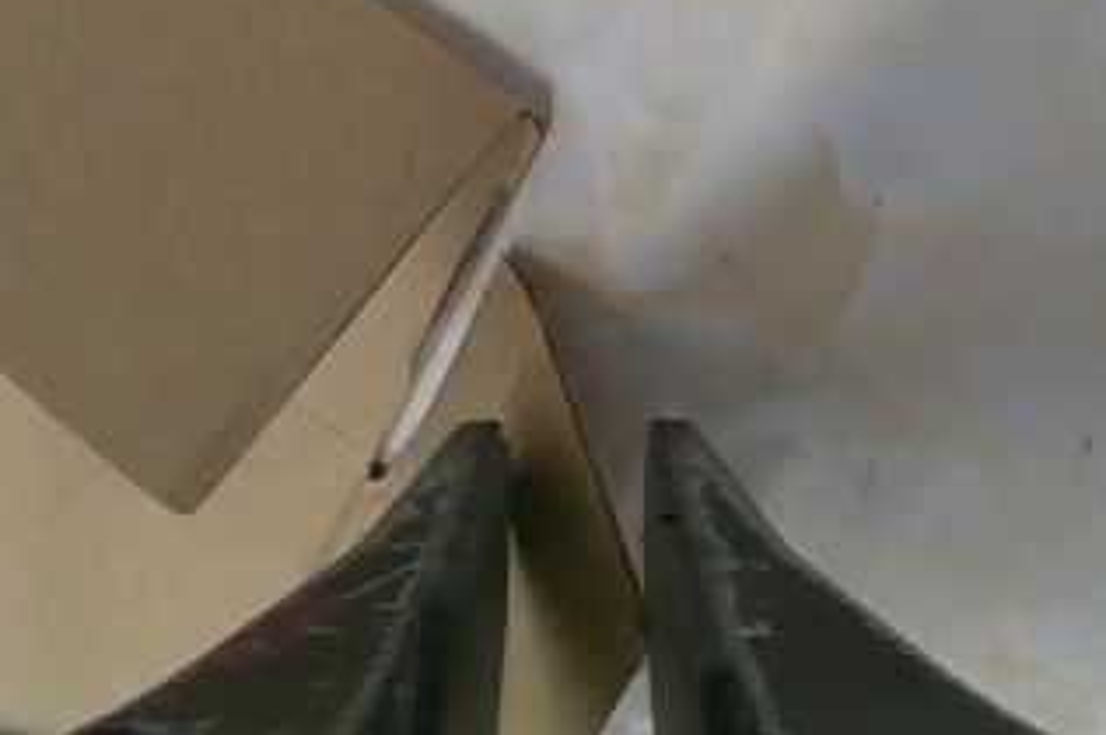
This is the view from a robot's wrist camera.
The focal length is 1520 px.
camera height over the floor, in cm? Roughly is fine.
around 12cm

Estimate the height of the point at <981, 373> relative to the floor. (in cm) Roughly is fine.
around 0cm

